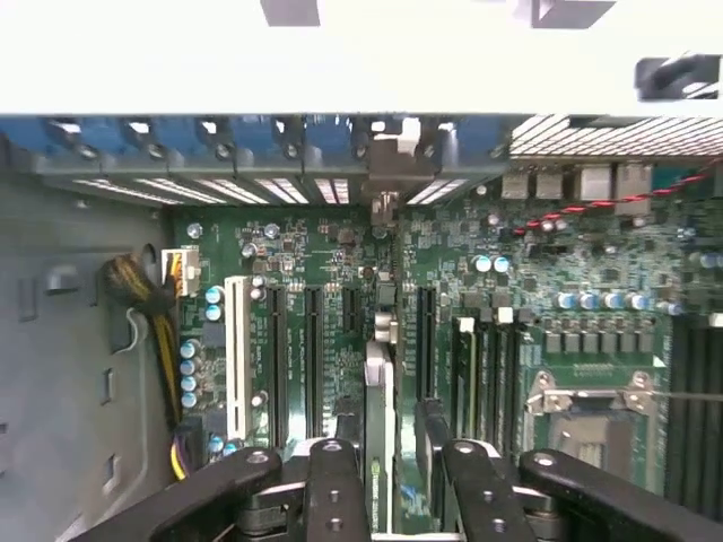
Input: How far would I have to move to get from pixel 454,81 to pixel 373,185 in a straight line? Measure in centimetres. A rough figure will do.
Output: 6 cm
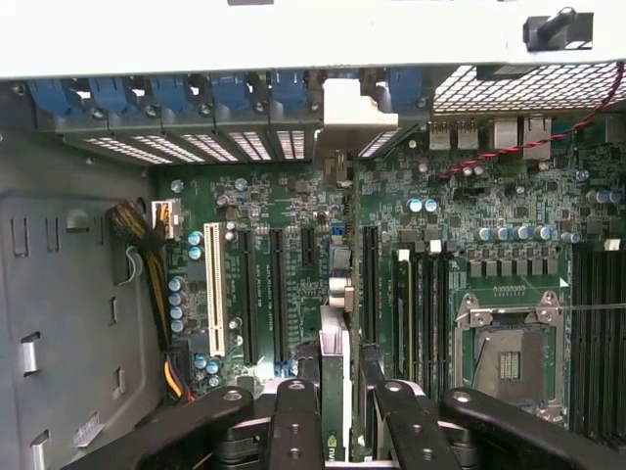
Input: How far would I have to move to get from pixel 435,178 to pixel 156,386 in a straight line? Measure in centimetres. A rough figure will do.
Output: 22 cm
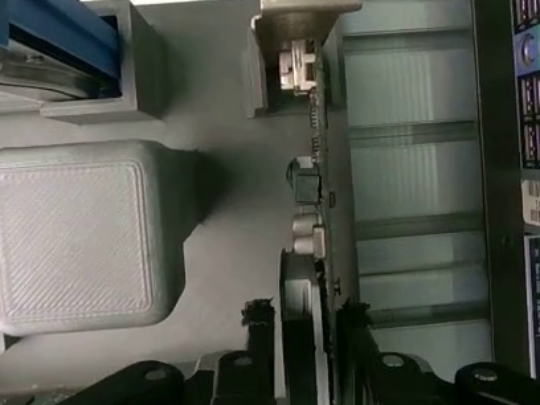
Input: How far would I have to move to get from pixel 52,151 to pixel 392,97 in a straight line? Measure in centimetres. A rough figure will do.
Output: 17 cm
